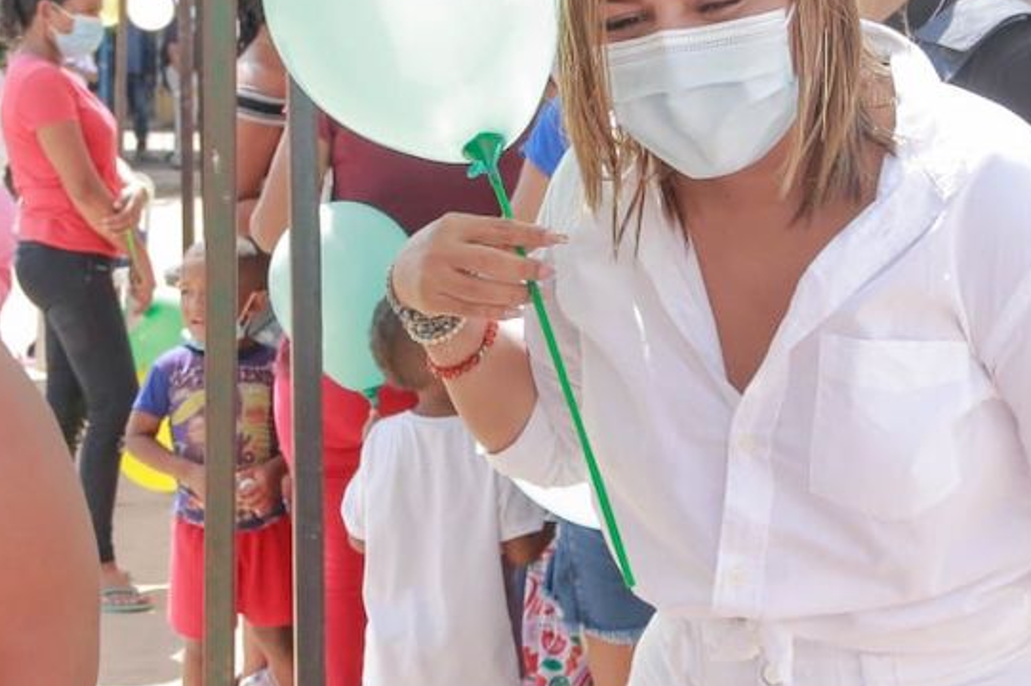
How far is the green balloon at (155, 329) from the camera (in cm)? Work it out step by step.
Edges: (171, 287), (137, 371)
Real span ≈ 31.3 cm
Span in pixels = √((171 - 137)² + (371 - 287)²) = 91 px
Focal length ≈ 1750 px
Depth = focal length · real span / span in pixels = 1750 · 31.3 / 91 = 601.9 cm
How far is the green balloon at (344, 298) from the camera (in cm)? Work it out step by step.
Edges: (350, 201), (350, 391)
Real span ≈ 34.0 cm
Span in pixels = 391 - 201 = 190 px
Depth = focal length · real span / span in pixels = 1750 · 34.0 / 190 = 313.2 cm
